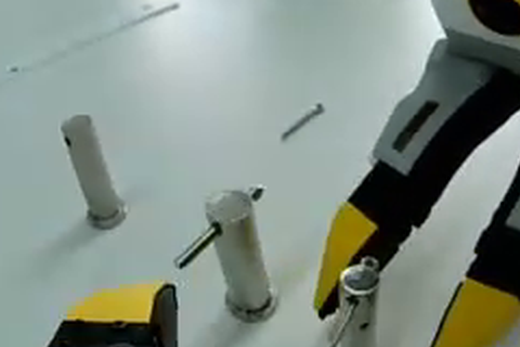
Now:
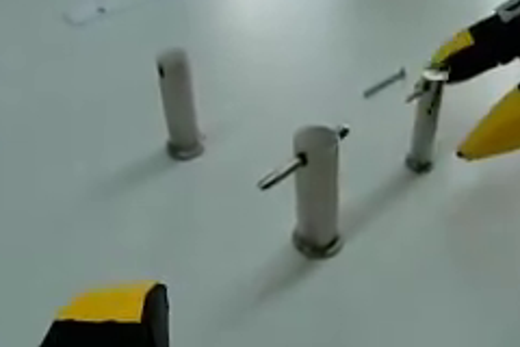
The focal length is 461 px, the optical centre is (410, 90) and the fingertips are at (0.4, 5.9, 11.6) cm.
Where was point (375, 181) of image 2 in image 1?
[304, 231]
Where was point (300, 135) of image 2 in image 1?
[212, 204]
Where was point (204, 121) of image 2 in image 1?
[121, 187]
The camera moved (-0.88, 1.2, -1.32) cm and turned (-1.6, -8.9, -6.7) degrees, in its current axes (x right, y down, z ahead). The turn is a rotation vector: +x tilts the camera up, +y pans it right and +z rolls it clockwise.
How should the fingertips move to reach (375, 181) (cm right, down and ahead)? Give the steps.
In image 1: (304, 231)
Lens distortion: too large to triangulate
Estimated depth ~ 26.6 cm
Right of the camera = (x - centre x) * depth / focal length = (375 - 410) * 26.6 / 461 = -2.0 cm
Down from the camera = (y - centre y) * depth / focal length = (181 - 90) * 26.6 / 461 = 5.3 cm
From the fingertips = (right, down, depth) - fingertips = (-2.0, 5.3, 26.6) - (0.4, 5.9, 11.6) = (-2.4, -0.6, 15.0) cm
Between the fingers? no
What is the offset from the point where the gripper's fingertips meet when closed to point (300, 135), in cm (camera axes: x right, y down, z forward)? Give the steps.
In image 1: (212, 204)
Lens distortion: too large to triangulate
Estimated depth ~ 18.8 cm
Right of the camera = (x - centre x) * depth / focal length = (300 - 410) * 18.8 / 461 = -4.5 cm
Down from the camera = (y - centre y) * depth / focal length = (135 - 90) * 18.8 / 461 = 1.8 cm
From the fingertips = (right, down, depth) - fingertips = (-4.5, 1.8, 18.8) - (0.4, 5.9, 11.6) = (-4.9, -4.1, 7.2) cm
Between the fingers? no
